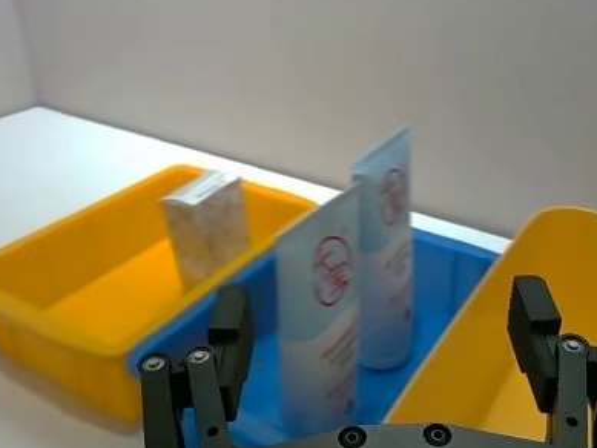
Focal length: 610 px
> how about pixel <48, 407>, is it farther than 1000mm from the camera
No.
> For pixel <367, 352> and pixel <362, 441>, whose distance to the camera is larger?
The more distant is pixel <367, 352>.
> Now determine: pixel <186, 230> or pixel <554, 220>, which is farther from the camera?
I think pixel <186, 230>.
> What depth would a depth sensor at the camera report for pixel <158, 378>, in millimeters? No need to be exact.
It's 154mm away.
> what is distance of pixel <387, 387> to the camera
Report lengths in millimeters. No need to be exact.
Approximately 430mm.
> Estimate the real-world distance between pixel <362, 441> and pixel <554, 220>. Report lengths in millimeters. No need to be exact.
I get 339mm.
